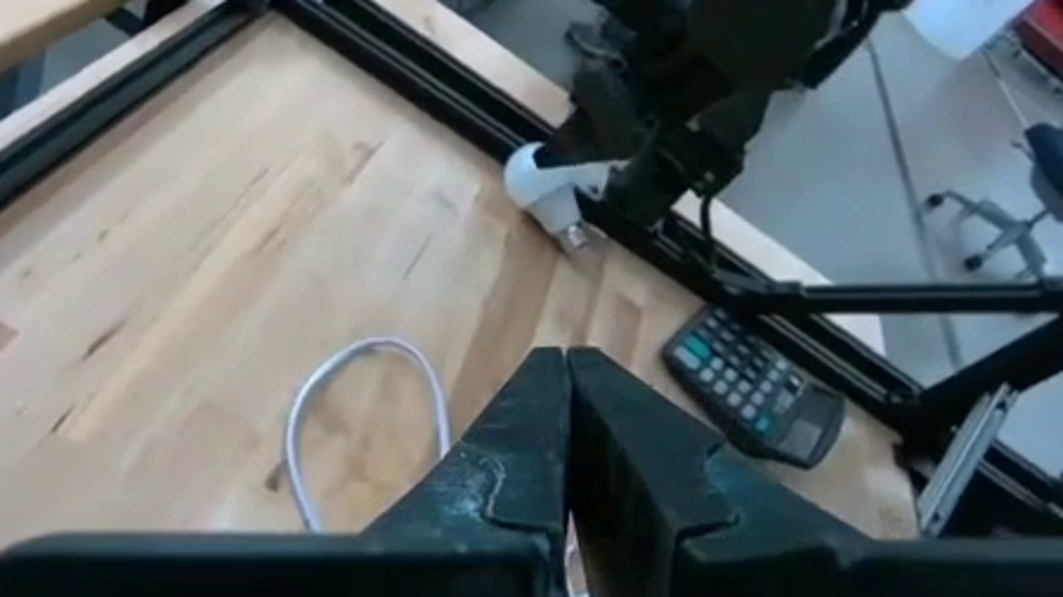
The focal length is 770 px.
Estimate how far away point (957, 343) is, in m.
2.94
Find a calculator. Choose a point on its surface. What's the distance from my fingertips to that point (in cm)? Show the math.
Where the fingertips would meet: pixel (574, 385), depth ≈ 11.0 cm
Calculator: pixel (778, 414), depth ≈ 63.6 cm
Forward = object depth - fingertip depth = 63.6 - 11.0 = 52.6 cm
Right of the fingertips ≈ 21.9 cm
Down from the fingertips ≈ 11.6 cm
Straight-line distance = √(forward² + right² + down²) = √(52.6² + 21.9² + 11.6²) = 58.1 cm
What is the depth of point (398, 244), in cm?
56.6
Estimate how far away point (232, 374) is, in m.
0.43
